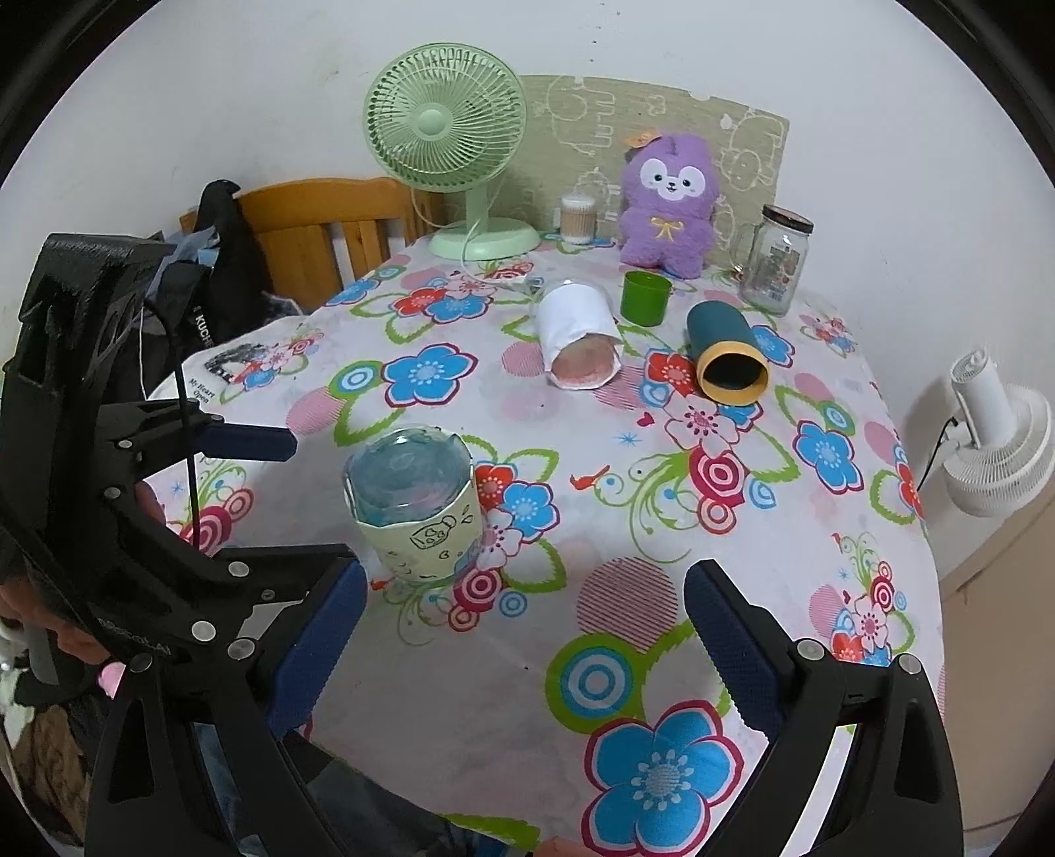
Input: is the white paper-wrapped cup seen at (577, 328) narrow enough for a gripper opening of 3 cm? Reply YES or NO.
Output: NO
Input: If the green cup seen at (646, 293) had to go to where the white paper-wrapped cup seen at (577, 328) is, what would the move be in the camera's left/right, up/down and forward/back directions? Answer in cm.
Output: 8.5 cm left; 7.1 cm down; 9.1 cm back
